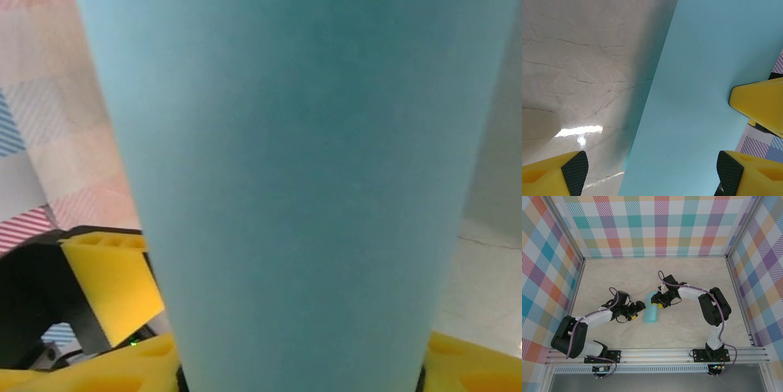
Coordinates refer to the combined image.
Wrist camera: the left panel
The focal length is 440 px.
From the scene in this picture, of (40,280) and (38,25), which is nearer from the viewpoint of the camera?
(40,280)

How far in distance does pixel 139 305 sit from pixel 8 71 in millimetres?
347

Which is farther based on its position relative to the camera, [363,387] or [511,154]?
[511,154]

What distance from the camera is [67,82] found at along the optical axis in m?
0.311

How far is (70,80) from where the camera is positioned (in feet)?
0.994

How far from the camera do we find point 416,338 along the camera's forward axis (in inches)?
2.39

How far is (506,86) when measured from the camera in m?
0.085

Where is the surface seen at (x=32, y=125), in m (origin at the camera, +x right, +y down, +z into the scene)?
(-0.237, -0.073, 0.466)

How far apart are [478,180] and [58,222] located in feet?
2.000

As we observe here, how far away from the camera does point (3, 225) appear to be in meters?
0.630

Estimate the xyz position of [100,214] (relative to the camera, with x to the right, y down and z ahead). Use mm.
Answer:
(-145, 16, 404)

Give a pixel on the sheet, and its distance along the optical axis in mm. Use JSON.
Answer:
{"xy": [298, 139], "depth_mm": 42}

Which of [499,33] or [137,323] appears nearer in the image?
[499,33]

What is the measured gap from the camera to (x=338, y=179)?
0.044 metres

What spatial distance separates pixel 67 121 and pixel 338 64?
1.167 ft

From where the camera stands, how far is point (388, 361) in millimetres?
60

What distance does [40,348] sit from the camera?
21.9 cm

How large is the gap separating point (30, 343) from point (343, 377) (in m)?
0.189
